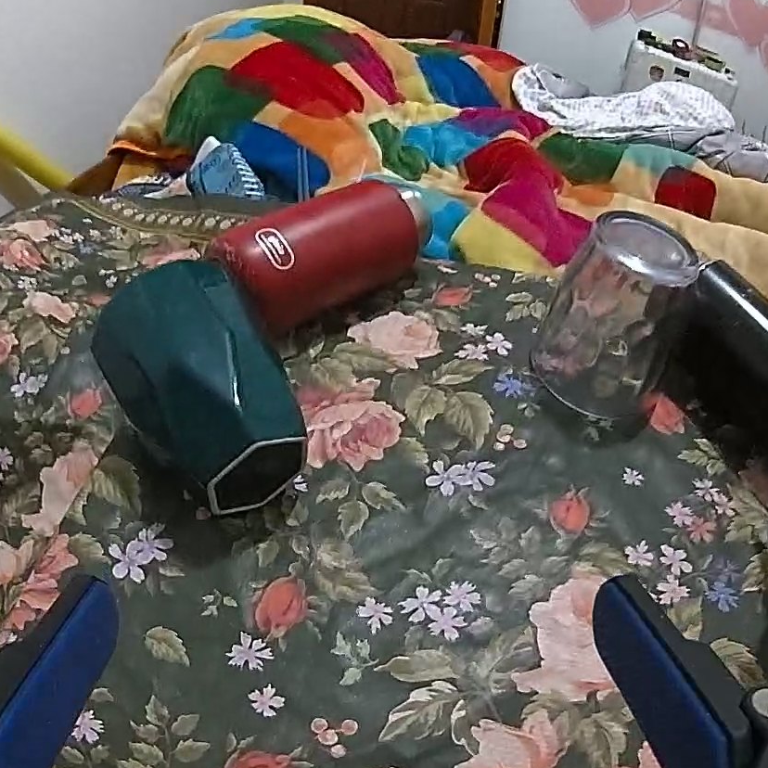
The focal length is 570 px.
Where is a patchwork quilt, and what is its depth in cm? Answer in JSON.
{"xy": [402, 92], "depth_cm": 79.0}
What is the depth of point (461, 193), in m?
0.62
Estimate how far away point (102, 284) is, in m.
0.44
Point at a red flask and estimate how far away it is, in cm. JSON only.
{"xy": [327, 254], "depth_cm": 27.7}
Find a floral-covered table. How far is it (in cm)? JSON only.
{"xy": [402, 658], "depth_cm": 19.1}
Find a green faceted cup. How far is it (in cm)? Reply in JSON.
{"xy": [198, 389], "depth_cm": 19.6}
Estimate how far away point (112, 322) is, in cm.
21.2
